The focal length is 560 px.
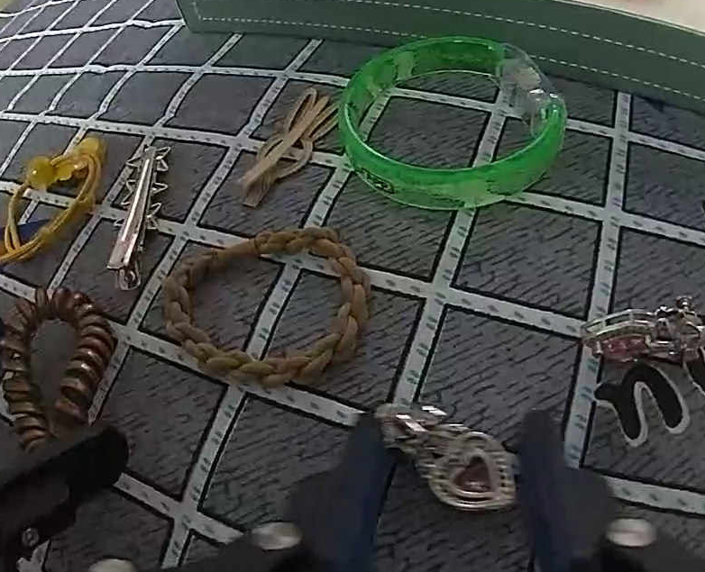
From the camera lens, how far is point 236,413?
0.14 meters

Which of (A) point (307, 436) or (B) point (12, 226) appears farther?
(B) point (12, 226)

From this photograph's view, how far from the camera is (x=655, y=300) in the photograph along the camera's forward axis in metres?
0.14

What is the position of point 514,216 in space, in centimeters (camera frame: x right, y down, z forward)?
(4.8, -2.1, 15.9)

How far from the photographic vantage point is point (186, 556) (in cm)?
12.4

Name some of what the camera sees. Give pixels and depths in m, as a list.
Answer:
- silver heart hair clip (464, 461): 0.121 m

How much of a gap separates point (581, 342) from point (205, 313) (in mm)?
106

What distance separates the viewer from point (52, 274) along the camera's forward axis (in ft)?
0.59

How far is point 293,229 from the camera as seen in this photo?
0.17 metres

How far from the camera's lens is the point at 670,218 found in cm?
14.8

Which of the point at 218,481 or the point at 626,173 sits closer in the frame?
the point at 218,481

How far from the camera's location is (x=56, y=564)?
127 millimetres

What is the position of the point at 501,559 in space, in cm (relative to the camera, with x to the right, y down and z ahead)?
(3.2, 6.2, 11.1)

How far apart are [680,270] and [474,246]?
2.40 inches

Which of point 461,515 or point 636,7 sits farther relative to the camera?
point 636,7

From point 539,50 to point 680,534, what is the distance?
167 mm

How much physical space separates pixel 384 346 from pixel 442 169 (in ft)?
0.18

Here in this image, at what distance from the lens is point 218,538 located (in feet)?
0.41
